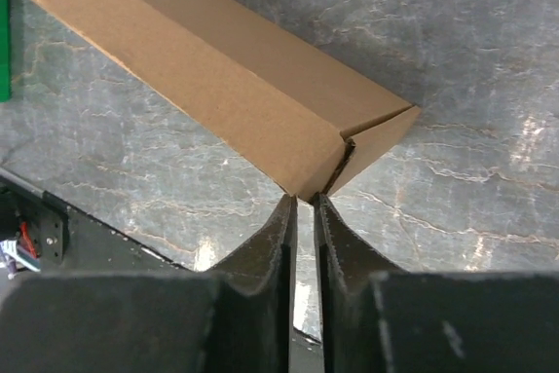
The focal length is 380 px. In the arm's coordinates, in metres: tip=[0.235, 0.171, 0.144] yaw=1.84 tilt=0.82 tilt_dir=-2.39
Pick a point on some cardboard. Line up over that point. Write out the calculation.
Cardboard: pixel (306, 118)
Going straight down, the gripper lands at: (389, 150)
Gap right in the image ≈ 0.003 m
Gap up in the image ≈ 0.032 m
Image right, in the arm's axes = (cos(yaw), sin(yaw)) = (cos(1.84), sin(1.84)) = (-0.266, 0.964)
Image up, in the arm's axes = (-sin(yaw), cos(yaw)) = (-0.964, -0.266)
Move = gap right * image right + gap up * image up = 0.003 * (-0.266, 0.964) + 0.032 * (-0.964, -0.266) = (-0.032, -0.006) m
New position = tip + move = (0.235, 0.171) + (-0.032, -0.006) = (0.203, 0.165) m
Distance to move = sqrt((-0.032)^2 + (-0.006)^2) = 0.033 m
Lined up before moving (within 0.02 m)? 0.033 >= 0.02, so no
